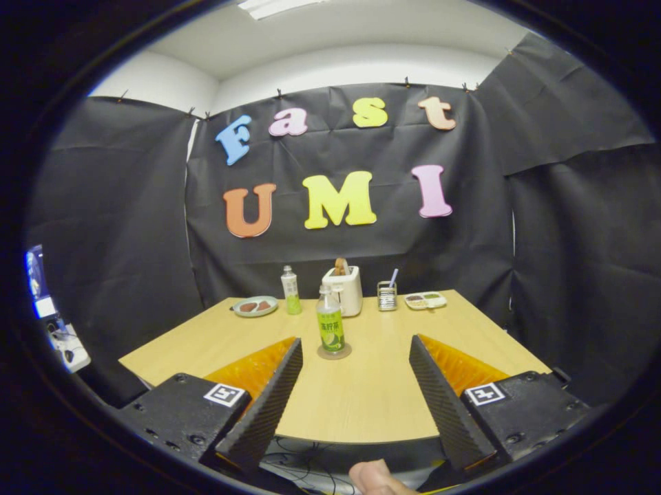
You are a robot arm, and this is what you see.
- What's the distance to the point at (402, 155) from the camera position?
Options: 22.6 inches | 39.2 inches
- 39.2 inches
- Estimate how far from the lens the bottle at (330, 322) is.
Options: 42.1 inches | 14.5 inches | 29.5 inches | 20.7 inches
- 20.7 inches
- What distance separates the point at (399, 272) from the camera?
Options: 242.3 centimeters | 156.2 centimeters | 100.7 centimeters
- 100.7 centimeters
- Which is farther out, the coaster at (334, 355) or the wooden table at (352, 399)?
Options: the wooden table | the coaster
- the coaster
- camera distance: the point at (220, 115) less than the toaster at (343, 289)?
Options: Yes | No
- No
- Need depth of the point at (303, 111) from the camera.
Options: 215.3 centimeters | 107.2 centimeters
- 107.2 centimeters
